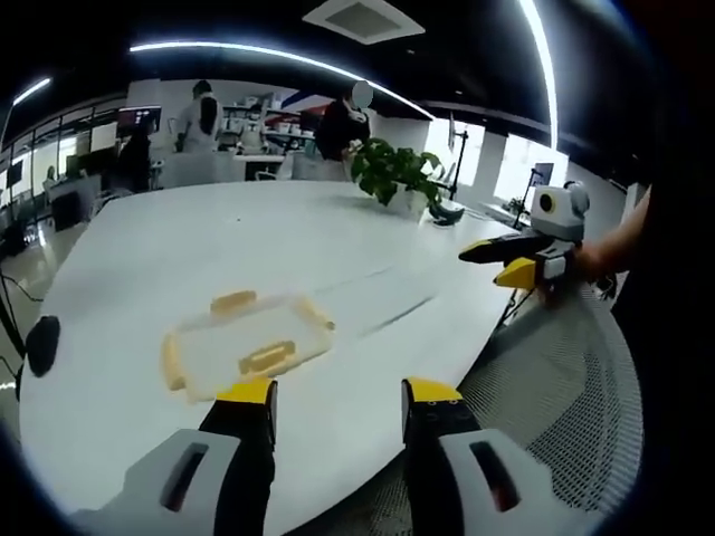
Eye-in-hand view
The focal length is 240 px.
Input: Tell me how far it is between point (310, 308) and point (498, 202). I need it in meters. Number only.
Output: 5.90
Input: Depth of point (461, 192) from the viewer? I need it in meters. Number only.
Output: 5.23
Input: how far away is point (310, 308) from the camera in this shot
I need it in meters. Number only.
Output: 0.32
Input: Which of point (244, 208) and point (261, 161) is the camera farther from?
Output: point (261, 161)
